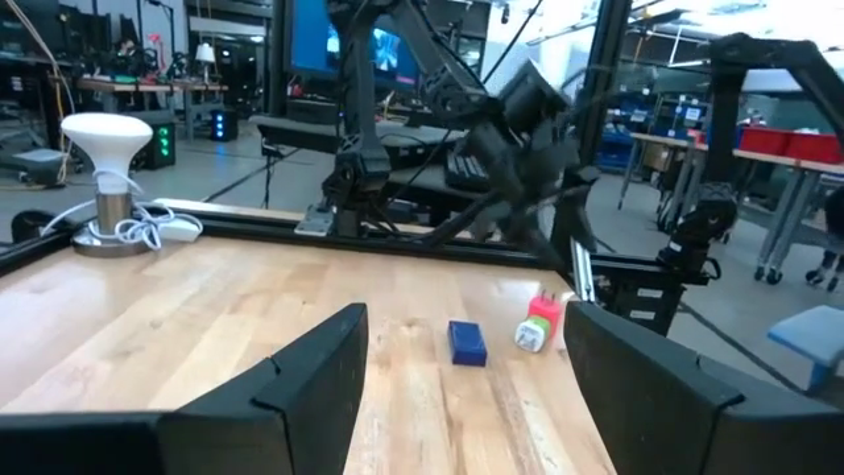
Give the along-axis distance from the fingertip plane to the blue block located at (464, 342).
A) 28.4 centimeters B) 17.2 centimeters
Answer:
A
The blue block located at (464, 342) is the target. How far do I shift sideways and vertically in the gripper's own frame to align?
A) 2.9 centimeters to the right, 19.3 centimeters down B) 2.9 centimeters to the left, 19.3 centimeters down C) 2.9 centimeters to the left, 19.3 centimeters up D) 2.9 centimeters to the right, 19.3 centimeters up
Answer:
A
